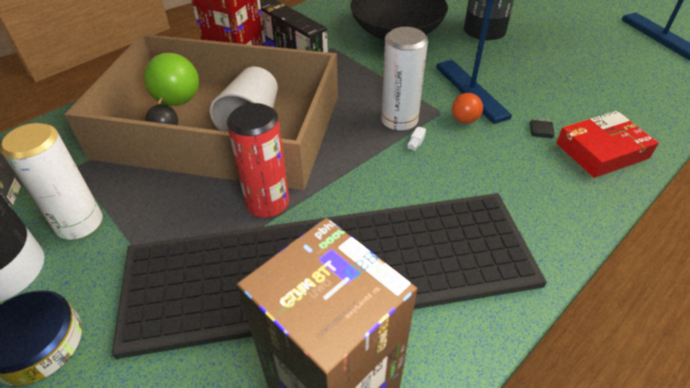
The range from the camera to the can at (36, 336) is 45.4 cm.
The camera's distance to the bowl at (398, 15) is greater than its distance to the point at (260, 151) by 41.4 cm.
Between the point at (260, 151) and the can at (36, 336), the distance is 26.7 cm.
The camera is separated from the ball at (467, 108) by 68.4 cm.
Looking through the camera, the point at (423, 23) is about 90.3 cm away.
